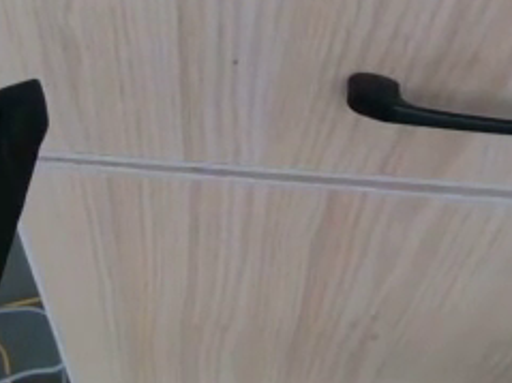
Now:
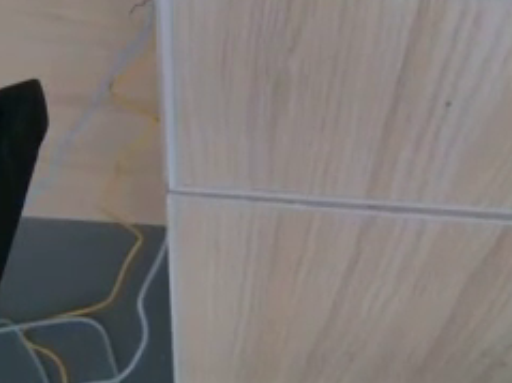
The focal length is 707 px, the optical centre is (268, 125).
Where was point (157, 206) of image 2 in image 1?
hidden
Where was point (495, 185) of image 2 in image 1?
[307, 146]
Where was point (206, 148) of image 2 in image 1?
hidden
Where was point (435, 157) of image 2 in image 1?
[240, 118]
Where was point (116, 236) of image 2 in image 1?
hidden
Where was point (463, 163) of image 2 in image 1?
[269, 124]
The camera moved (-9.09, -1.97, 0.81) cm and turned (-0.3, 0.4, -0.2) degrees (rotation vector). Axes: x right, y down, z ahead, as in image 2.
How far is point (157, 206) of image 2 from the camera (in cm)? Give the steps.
Match in image 1: hidden, so can't triangulate
Estimated depth ≈ 111.1 cm
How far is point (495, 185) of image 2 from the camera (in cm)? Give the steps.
Match in image 1: (307, 146)
Lens distortion: small
Corrected for the turn = (307, 146) rotated by (0.3, -0.4, 0.2) degrees = (302, 142)
Disparity in x = 302 − 495 = -193 px
Pixels from centre = 302 − 268 = 34 px
Depth = (focal length × move right − pixels from centre × move ahead) ÷ disparity = (707 × (-9.09) − 34 × 0.81) ÷ (-193) = (-6426.63 − 27.54) ÷ (-193) = -6454.17 ÷ (-193) = 33.4 cm
